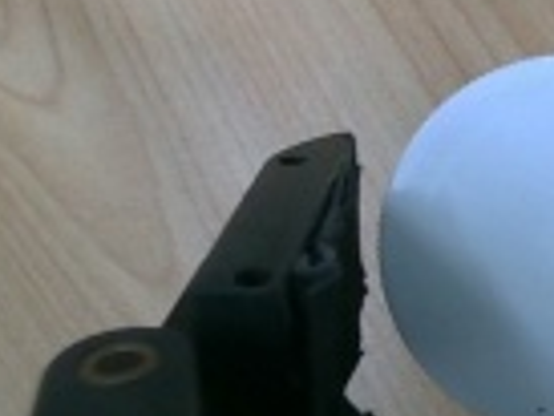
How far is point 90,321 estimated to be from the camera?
16.4 centimetres

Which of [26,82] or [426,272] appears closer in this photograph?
[426,272]

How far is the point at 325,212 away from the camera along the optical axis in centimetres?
8.7

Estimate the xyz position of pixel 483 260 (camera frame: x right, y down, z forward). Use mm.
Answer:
(19, 5, 81)

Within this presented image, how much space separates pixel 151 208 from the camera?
15.7 centimetres

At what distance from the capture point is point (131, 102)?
156mm

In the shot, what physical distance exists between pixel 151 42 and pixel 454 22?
0.167ft

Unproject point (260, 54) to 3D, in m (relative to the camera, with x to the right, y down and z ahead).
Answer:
(-0.002, -0.025, 0.148)

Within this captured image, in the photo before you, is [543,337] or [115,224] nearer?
[543,337]

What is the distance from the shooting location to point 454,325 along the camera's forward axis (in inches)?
3.24

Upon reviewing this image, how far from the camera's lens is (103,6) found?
0.155 m

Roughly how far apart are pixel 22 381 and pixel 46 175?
3.7 cm

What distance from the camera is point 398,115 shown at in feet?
0.467

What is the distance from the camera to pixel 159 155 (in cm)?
15.6

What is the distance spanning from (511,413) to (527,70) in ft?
0.106

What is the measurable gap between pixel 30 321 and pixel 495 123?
10.9cm

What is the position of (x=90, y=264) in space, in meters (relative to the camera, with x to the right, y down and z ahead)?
(-0.030, 0.009, 0.162)

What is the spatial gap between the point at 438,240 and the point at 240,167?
7.3 centimetres

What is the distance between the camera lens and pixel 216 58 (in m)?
0.150

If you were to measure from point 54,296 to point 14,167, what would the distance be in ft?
0.076
